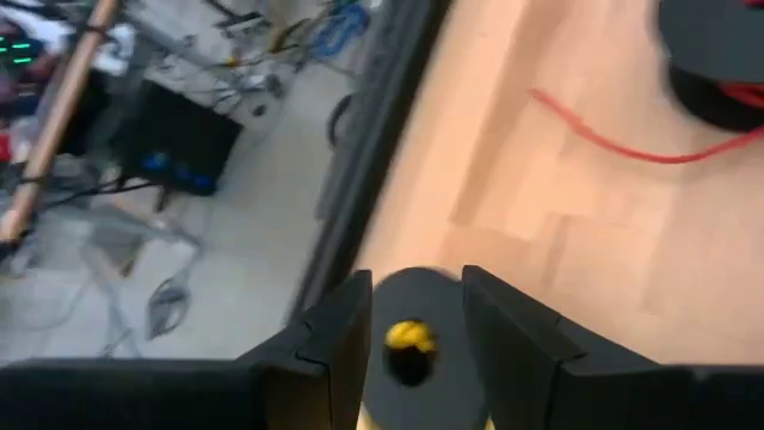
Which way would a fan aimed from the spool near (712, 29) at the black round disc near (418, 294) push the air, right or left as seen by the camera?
left
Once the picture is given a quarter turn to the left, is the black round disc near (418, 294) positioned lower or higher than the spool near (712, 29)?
lower
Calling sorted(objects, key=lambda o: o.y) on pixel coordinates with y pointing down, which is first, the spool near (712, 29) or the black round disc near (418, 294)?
the spool
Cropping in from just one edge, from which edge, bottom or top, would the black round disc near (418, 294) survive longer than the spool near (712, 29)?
top
